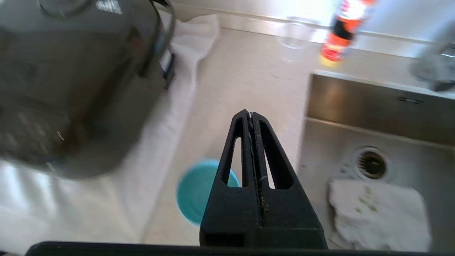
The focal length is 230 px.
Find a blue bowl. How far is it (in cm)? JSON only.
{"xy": [196, 181], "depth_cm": 43.6}
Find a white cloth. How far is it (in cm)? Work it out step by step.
Location: (381, 219)
Edges: (335, 213), (427, 217)
Size in the image = sqrt((427 - 335)**2 + (217 - 213)**2) = 92 px
Physical size ~ 24.8 cm
Distance from the camera = focal length * physical size / size in the image = 230 * 24.8 / 92 = 62.0 cm
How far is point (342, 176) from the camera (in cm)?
69.3
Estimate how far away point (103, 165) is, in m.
0.39
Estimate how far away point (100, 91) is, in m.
0.33
